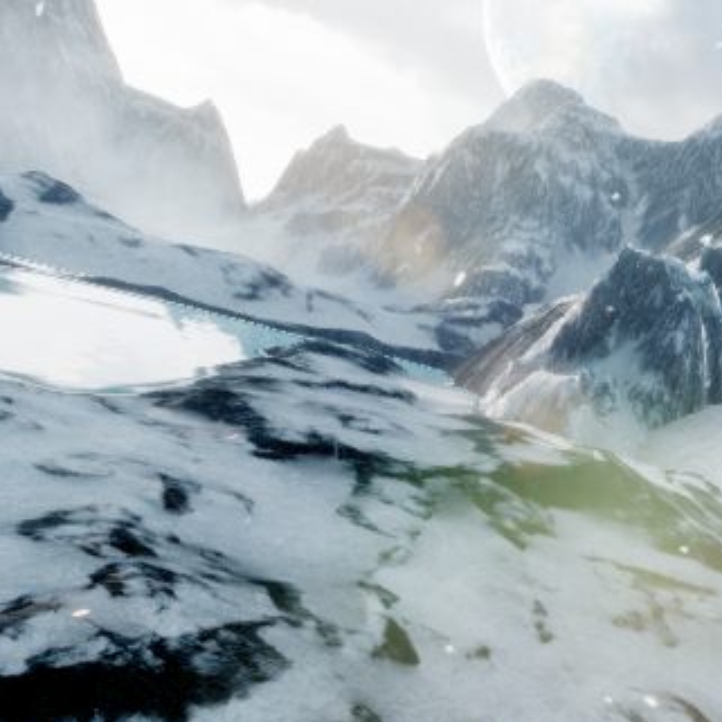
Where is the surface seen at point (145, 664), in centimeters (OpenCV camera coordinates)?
(-137, 199, 516)

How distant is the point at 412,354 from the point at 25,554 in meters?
33.3

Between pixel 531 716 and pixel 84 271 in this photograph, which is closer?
pixel 531 716

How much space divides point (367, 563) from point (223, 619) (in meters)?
2.89

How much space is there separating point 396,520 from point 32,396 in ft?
21.0

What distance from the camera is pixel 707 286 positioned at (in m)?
26.3

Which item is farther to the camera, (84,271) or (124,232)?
(124,232)

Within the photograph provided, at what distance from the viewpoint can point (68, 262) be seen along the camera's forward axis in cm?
3890

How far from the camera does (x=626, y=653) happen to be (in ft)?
26.6

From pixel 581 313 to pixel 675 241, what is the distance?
927 inches

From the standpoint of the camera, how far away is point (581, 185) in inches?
2776

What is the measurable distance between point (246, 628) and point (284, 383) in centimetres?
1259

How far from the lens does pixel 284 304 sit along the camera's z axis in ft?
144

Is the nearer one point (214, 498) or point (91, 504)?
point (91, 504)

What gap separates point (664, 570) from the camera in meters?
10.7

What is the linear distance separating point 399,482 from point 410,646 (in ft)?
16.0

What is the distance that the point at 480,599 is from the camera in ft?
27.5

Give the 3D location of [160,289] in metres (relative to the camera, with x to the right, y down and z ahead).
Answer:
(-9.43, -3.60, 36.76)

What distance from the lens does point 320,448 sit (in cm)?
1248

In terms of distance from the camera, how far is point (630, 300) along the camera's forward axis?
26523mm

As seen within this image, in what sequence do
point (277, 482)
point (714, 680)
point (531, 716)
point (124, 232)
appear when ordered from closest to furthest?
point (531, 716)
point (714, 680)
point (277, 482)
point (124, 232)

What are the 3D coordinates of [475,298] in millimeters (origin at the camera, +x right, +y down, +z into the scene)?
(9520, -5160, 57302)

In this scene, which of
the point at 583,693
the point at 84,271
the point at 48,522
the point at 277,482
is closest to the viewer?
the point at 583,693
